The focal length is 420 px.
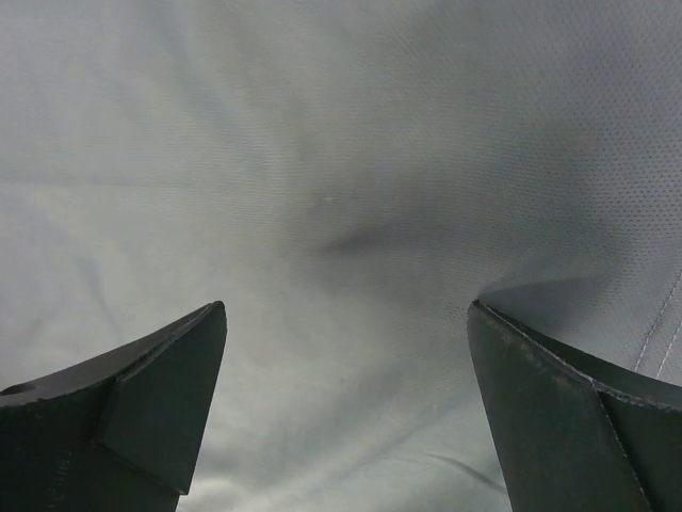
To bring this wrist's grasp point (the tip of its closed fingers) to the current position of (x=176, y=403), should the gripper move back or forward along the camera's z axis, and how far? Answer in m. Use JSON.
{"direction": "back", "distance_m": 0.043}

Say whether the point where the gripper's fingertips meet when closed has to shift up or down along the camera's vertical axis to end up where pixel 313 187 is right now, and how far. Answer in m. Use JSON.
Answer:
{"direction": "up", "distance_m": 0.045}

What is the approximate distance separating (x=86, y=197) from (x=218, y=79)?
91 millimetres

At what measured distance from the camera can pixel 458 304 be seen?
0.515ft

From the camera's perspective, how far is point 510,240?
139 millimetres

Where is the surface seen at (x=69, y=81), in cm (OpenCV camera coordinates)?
(-10.7, -6.9, 15.8)

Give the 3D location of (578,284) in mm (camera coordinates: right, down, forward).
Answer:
(77, 7, 140)

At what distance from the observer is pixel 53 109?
6.55 inches

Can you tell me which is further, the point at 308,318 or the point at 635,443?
the point at 308,318

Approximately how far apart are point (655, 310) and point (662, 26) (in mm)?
85

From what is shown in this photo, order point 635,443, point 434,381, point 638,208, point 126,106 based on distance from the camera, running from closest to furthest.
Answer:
point 635,443, point 638,208, point 126,106, point 434,381

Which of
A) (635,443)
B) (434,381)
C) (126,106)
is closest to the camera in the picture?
(635,443)

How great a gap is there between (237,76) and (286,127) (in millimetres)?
23

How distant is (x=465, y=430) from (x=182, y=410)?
0.130 meters

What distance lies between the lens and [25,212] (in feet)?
0.662

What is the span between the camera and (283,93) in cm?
13.7

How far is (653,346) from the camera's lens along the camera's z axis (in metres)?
0.143

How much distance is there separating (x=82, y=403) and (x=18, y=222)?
18.7 cm

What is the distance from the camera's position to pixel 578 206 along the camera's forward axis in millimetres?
128

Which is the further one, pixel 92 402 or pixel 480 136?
pixel 480 136

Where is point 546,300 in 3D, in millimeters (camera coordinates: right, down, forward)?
(69, 13, 146)

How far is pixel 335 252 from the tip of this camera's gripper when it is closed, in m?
0.025

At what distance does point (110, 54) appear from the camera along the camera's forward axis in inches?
5.80

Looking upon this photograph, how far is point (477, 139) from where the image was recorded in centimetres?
12.7

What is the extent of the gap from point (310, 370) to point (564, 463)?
130mm

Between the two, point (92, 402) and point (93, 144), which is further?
point (93, 144)

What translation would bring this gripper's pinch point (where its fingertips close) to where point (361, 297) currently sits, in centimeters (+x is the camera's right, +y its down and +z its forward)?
(0.6, -0.4, 1.9)
